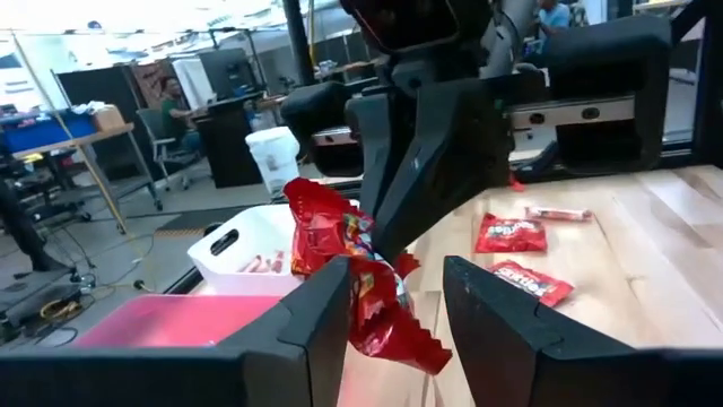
Q1. In an upside-down mirrored copy of this picture, flipped only top to bottom, which half holds the red candy packet at (x=508, y=235): right or left?
A1. right

Q2. In a sideways sweep starting at the far right edge of the camera view, does the gripper line up with the red candy packet at (x=508, y=235) before or after its current spot?
A2. before

